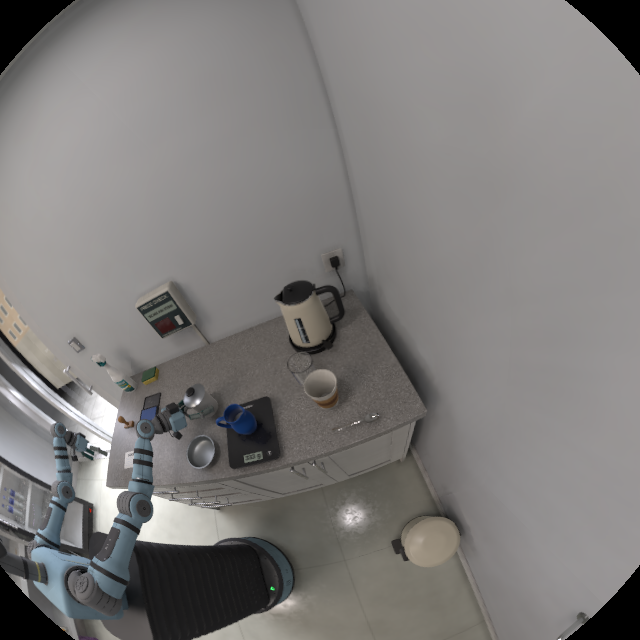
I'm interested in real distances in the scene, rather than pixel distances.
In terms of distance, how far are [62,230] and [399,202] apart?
3.816 feet

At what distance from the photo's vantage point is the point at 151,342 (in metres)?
0.940

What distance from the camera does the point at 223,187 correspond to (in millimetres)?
655

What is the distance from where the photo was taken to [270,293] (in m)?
0.963

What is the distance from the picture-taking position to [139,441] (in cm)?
49.6

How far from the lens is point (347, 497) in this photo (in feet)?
3.836

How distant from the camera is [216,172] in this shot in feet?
2.022

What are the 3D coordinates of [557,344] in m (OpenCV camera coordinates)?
(0.312, 0.032, 0.209)

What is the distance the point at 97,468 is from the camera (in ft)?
4.952

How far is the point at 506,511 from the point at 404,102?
948 millimetres

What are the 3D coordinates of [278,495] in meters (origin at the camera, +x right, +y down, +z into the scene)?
(-0.225, 0.952, 1.066)

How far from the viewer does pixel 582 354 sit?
0.167 metres

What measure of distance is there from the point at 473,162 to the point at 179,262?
0.897 m

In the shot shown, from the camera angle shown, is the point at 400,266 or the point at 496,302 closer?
the point at 496,302

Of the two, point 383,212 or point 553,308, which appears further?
point 383,212

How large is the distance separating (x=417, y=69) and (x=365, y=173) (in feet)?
1.295

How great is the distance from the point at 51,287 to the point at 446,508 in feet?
7.087

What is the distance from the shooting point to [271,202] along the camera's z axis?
734 mm

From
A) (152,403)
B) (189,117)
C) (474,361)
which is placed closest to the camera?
(474,361)

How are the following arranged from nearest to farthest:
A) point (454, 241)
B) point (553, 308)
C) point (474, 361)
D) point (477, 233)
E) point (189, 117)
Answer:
point (553, 308) → point (477, 233) → point (454, 241) → point (474, 361) → point (189, 117)

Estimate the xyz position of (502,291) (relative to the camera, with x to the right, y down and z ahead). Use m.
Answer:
(0.281, -0.044, 0.299)

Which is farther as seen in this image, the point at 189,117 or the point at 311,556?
the point at 311,556

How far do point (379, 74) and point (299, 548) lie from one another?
1962 millimetres
